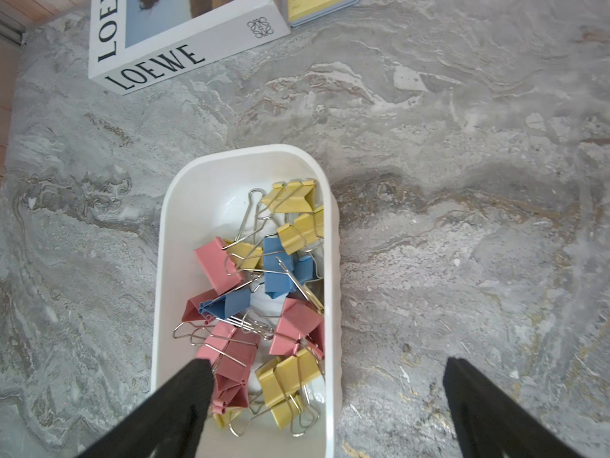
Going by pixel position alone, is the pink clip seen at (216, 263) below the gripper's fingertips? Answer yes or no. No.
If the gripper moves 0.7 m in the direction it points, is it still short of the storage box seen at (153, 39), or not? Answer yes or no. No.
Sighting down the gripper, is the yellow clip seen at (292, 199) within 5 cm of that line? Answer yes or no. Yes.
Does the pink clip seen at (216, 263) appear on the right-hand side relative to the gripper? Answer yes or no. No.
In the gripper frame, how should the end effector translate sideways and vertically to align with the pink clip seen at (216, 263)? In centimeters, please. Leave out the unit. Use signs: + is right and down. [-11.3, 5.5]
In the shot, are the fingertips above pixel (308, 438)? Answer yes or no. Yes.
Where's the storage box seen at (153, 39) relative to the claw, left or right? left
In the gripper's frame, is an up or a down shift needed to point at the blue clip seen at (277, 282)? down
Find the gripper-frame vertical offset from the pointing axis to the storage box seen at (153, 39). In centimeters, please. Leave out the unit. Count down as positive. -13.7
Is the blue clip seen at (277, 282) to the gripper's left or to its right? left
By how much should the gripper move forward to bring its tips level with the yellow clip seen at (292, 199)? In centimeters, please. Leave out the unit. 15.9
